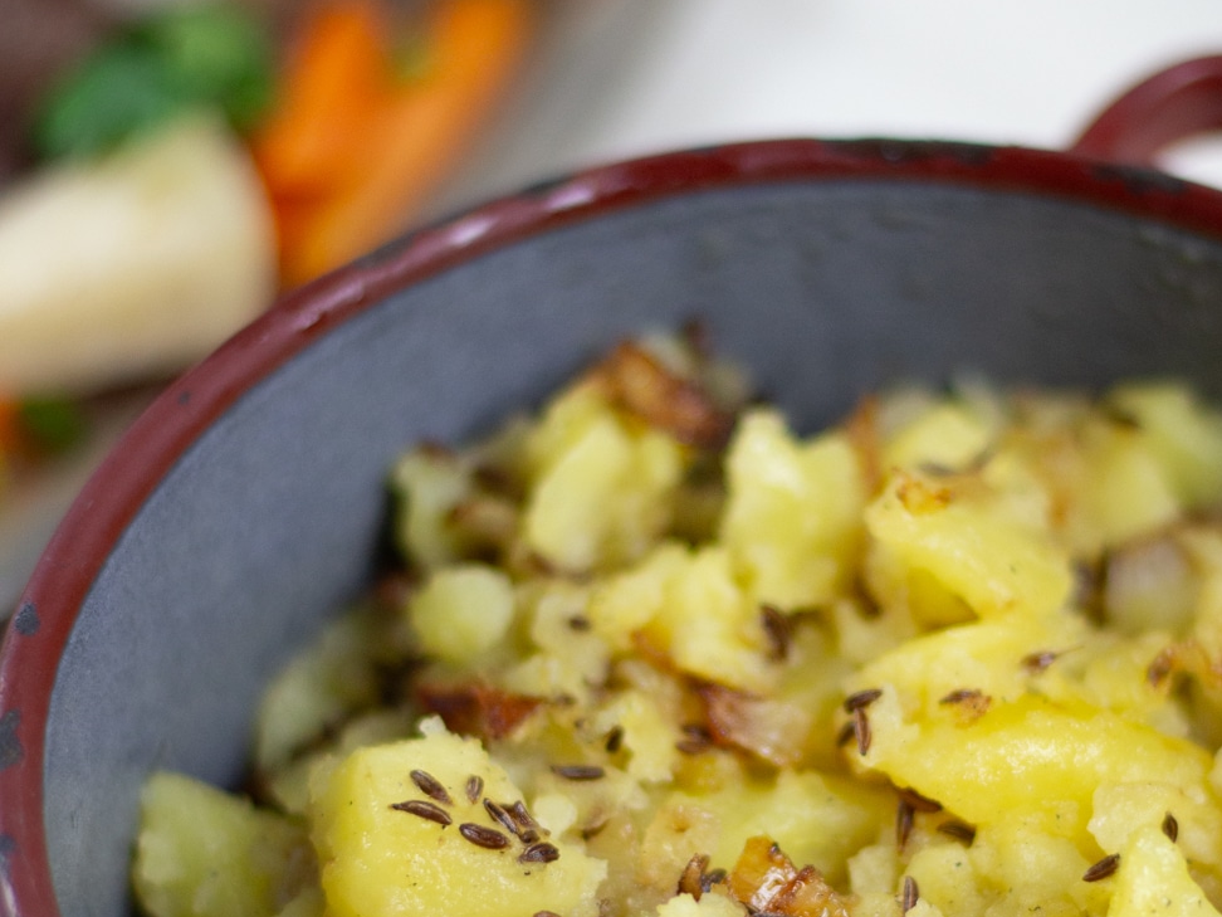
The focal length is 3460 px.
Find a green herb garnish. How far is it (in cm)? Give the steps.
Pixel: (159, 79)
Edge pixels: (34, 127), (269, 40)
Apparent size = sqrt((269 - 34)^2 + (127 - 40)^2) = 251 px
Physical size ≈ 3.8 cm
Distance from the camera = focal length * physical size / apparent size = 3460 * 3.8 / 251 = 52.4 cm
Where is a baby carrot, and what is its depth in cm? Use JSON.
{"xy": [415, 131], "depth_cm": 54.0}
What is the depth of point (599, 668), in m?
0.374
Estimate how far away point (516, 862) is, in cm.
34.9
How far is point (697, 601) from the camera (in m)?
0.375
